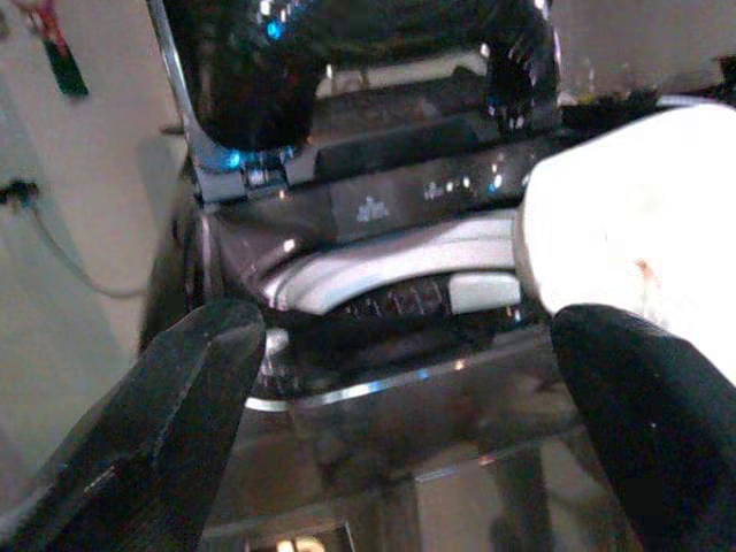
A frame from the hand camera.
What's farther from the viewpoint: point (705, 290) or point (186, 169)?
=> point (186, 169)
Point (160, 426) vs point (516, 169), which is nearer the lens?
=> point (160, 426)
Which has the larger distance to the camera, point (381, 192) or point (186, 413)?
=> point (381, 192)
